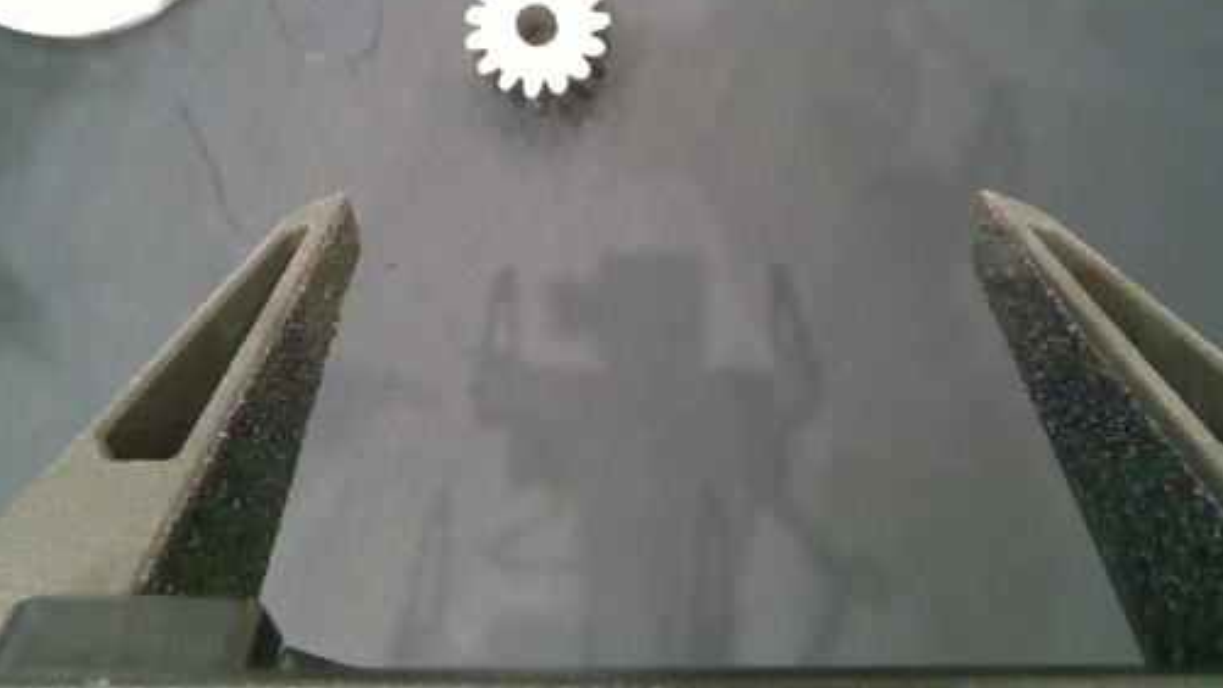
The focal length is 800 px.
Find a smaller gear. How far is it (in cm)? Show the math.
Location: (538, 20)
Edge pixels: (478, 3), (607, 50)
Apparent size = √((607 − 478)² + (50 − 3)²) = 137 px
Actual size ≈ 4.8 cm
Depth = focal length × actual size / apparent size = 800 × 4.8 / 137 = 28.0 cm
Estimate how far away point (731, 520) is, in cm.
30.4
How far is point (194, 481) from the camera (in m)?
0.07
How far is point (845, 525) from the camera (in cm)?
30.2
